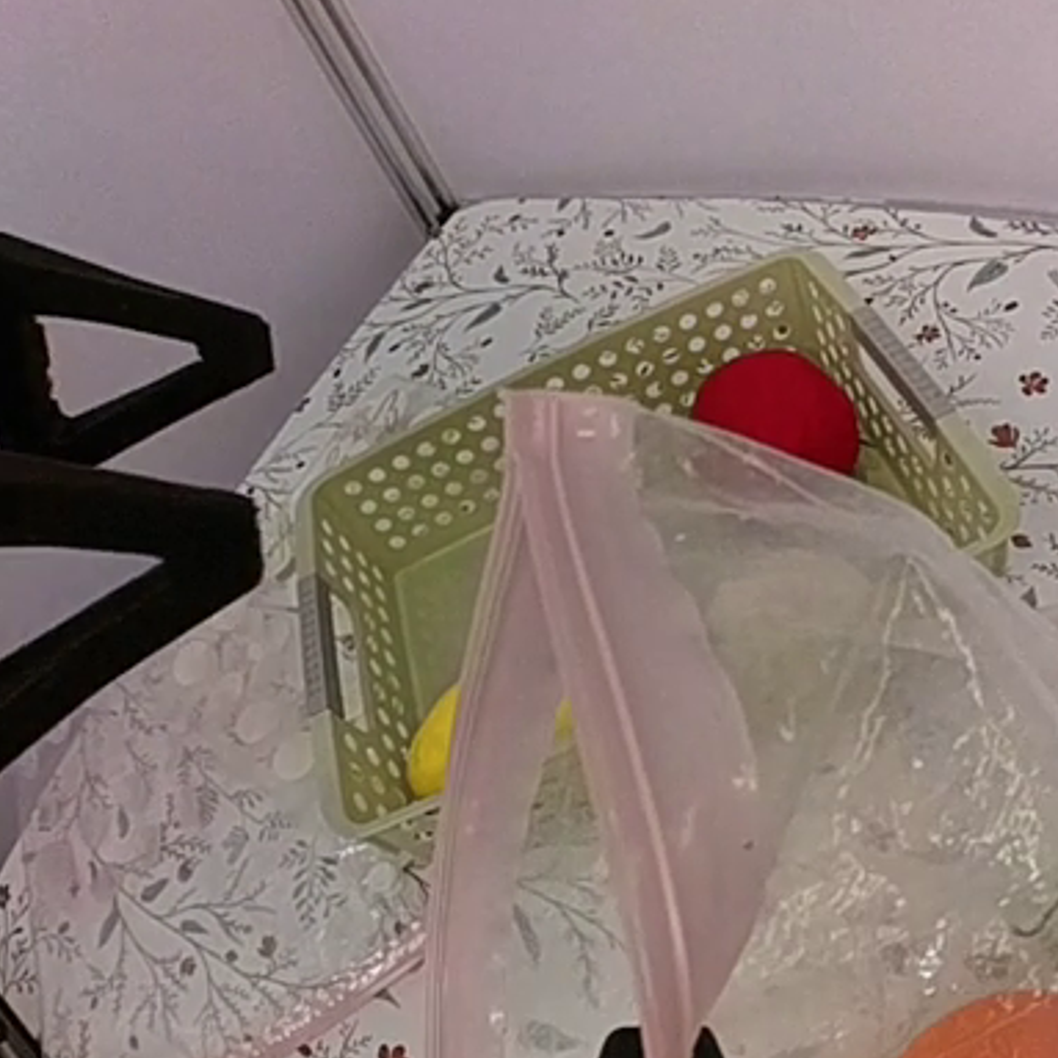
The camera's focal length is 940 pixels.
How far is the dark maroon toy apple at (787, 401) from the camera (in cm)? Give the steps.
Actual size ≈ 7.1 cm
Edge pixels: (713, 374), (858, 428)
Apparent size = √((858 - 713)² + (428 - 374)²) = 155 px
Distance from the camera = focal length · actual size / apparent size = 940 · 7.1 / 155 = 43.1 cm
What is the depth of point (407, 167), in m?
0.755
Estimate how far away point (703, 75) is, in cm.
57.7
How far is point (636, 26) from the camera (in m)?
0.561
